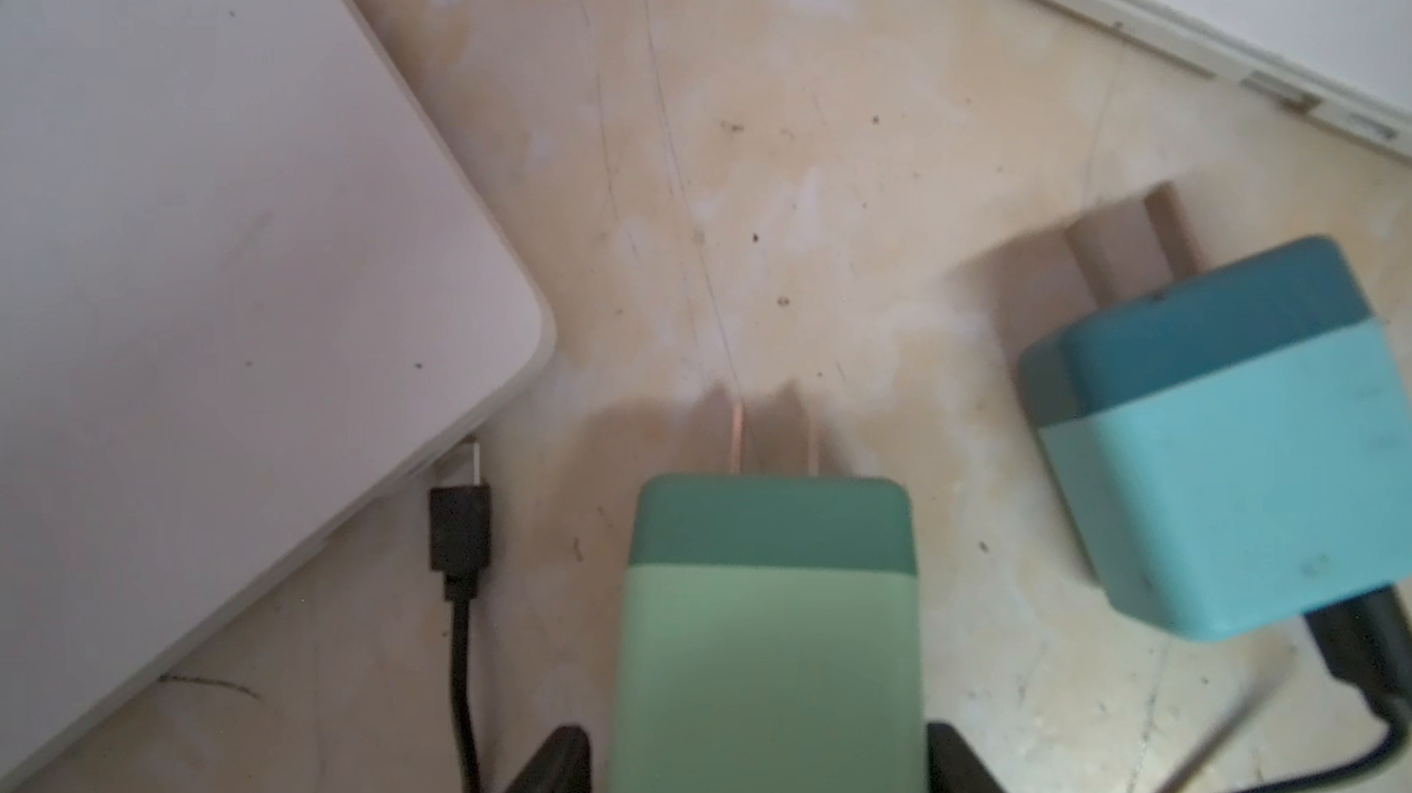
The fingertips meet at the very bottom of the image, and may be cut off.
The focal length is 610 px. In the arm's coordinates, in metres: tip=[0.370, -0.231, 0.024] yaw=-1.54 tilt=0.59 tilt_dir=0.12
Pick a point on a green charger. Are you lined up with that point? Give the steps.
Green charger: pixel (770, 675)
Where the gripper would land: (746, 758)
Gap right in the picture: about 0.004 m
Gap up in the picture: about 0.017 m
Picture right, in the arm's axes = (cos(yaw), sin(yaw)) = (cos(-1.54), sin(-1.54)) = (0.031, -1.000)
Picture up, in the arm's axes = (-sin(yaw), cos(yaw)) = (1.000, 0.031)
Move = gap right * picture right + gap up * picture up = 0.004 * (0.031, -1.000) + 0.017 * (1.000, 0.031) = (0.017, -0.003) m
Goal = tip + move = (0.370, -0.231) + (0.017, -0.003) = (0.387, -0.234) m
Length of the move = sqrt(0.017^2 + (-0.003)^2) = 0.017 m
Lined up (within 0.02 m)? 0.017 < 0.02, so yes
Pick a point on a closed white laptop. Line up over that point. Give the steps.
Closed white laptop: pixel (151, 251)
Where the gripper would land: (746, 758)
Gap right in the picture: about -0.107 m
Gap up in the picture: about 0.079 m
Picture right, in the arm's axes = (cos(yaw), sin(yaw)) = (cos(-1.54), sin(-1.54)) = (0.031, -1.000)
Picture up, in the arm's axes = (-sin(yaw), cos(yaw)) = (1.000, 0.031)
Move = gap right * picture right + gap up * picture up = -0.107 * (0.031, -1.000) + 0.079 * (1.000, 0.031) = (0.076, 0.109) m
Goal = tip + move = (0.370, -0.231) + (0.076, 0.109) = (0.446, -0.122) m
Length of the move = sqrt(0.076^2 + 0.109^2) = 0.133 m
Lined up already (within 0.02 m)? 0.133 >= 0.02, so no
